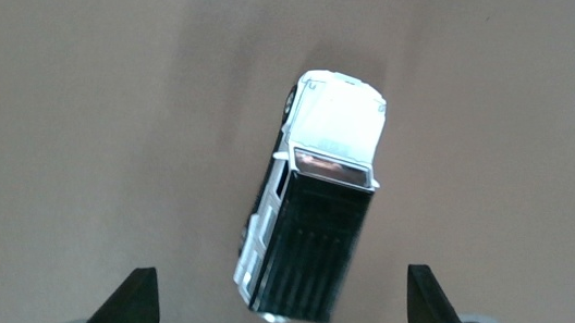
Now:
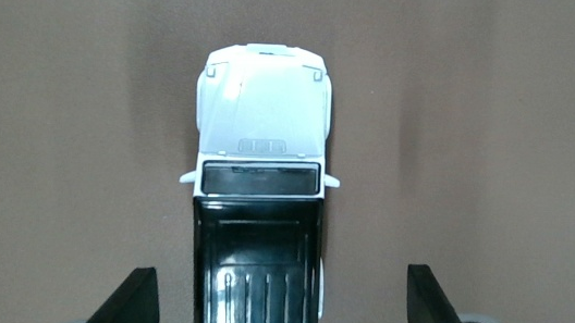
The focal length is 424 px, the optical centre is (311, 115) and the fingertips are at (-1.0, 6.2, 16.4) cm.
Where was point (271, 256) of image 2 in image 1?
[331, 223]
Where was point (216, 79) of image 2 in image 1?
[314, 92]
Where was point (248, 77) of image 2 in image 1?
[337, 97]
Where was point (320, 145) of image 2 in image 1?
[371, 156]
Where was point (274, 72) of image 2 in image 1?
[354, 97]
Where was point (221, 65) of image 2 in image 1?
[320, 83]
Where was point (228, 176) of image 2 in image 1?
[310, 161]
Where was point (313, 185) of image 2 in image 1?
[364, 182]
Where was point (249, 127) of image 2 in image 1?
[329, 132]
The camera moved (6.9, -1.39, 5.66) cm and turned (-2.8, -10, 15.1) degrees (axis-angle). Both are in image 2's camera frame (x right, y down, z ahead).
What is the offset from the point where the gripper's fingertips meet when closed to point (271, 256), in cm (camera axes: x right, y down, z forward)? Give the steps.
Same point in image 1: (331, 223)
Lens distortion: small
Without the rotation = (331, 223) rotated by (2.8, 10, -15.1) degrees = (431, 185)
Parallax in x = 431 − 271 = 160 px
Pixels from centre = 431 − 311 = 120 px
Depth = (focal length × move right − pixels from centre × move ahead) ÷ parallax = (424 × 6.9 − 120 × 5.66) ÷ 160 = (2925.6 − 679.2) ÷ 160 = 2246.4 ÷ 160 = 14.0 cm
Right of the camera = (x − centre x) × depth ÷ focal length = (271 − 311) × 14.0 ÷ 424 = -1.3 cm
Down from the camera = (y − centre y) × depth ÷ focal length = (256 − 115) × 14.0 ÷ 424 = 4.7 cm
Offset = (right, down, depth) − fingertips = (-1.3, 4.7, 14.0) − (-1.0, 6.2, 16.4) = (-0.3, -1.5, -2.4) cm
Would the fingertips close on that exact spot? maybe
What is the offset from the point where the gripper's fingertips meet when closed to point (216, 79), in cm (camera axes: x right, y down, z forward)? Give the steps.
Same point in image 1: (314, 92)
Lens distortion: small
Without the rotation = (314, 92) rotated by (2.8, 10, -15.1) degrees = (379, 61)
Parallax in x = 379 − 216 = 163 px
Pixels from centre = 379 − 311 = 68 px
Depth = (focal length × move right − pixels from centre × move ahead) ÷ parallax = (424 × 6.9 − 68 × 5.66) ÷ 163 = (2925.6 − 384.88) ÷ 163 = 2540.72 ÷ 163 = 15.6 cm
Right of the camera = (x − centre x) × depth ÷ focal length = (216 − 311) × 15.6 ÷ 424 = -3.5 cm
Down from the camera = (y − centre y) × depth ÷ focal length = (79 − 115) × 15.6 ÷ 424 = -1.3 cm
Offset = (right, down, depth) − fingertips = (-3.5, -1.3, 15.6) − (-1.0, 6.2, 16.4) = (-2.5, -7.5, -0.8) cm
Would the fingertips close on that exact spot? no
